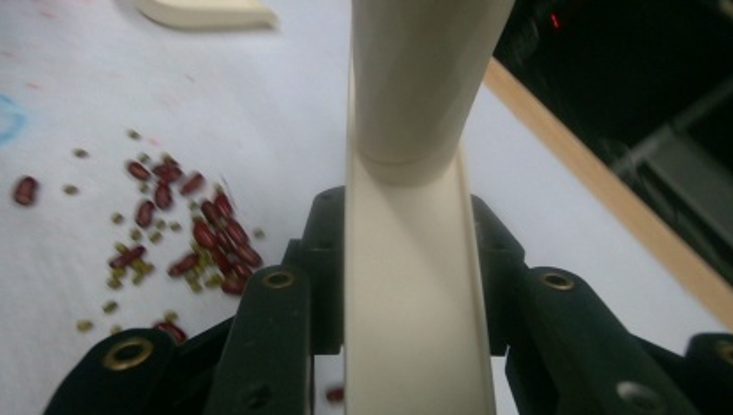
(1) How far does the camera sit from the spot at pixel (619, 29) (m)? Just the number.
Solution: 1.460
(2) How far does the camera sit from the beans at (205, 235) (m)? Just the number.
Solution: 0.196
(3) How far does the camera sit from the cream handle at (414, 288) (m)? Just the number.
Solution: 0.077
